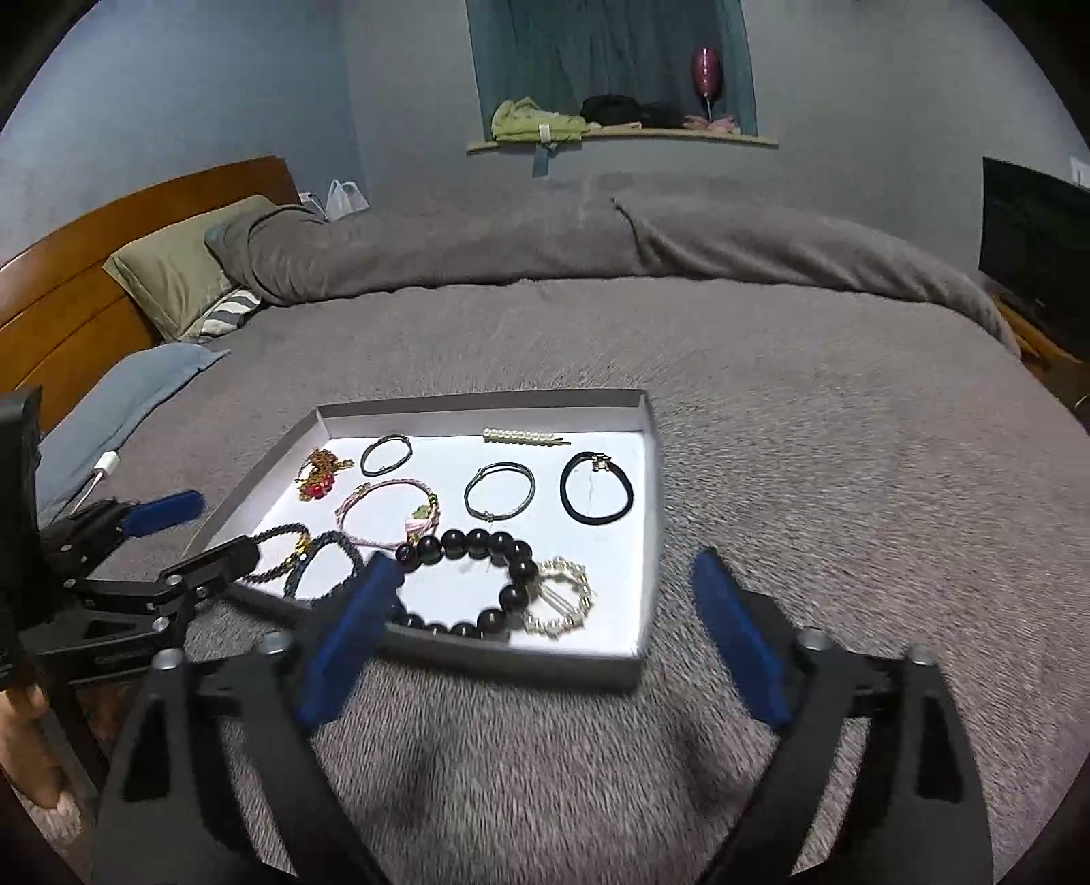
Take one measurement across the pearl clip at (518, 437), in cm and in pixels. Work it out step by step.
True size ≈ 6.7 cm
Opposite edges: (482, 434), (569, 442)
Size in the image = sqrt((569 - 482)^2 + (442 - 434)^2) = 87 px
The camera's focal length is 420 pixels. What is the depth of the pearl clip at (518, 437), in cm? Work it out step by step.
Depth = focal length * true size / size in the image = 420 * 6.7 / 87 = 32.3 cm
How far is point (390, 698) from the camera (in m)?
0.16
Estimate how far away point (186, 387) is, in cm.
58.2
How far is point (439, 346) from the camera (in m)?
0.49
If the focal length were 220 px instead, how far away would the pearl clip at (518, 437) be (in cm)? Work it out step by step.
Depth = focal length * true size / size in the image = 220 * 6.7 / 87 = 16.9 cm
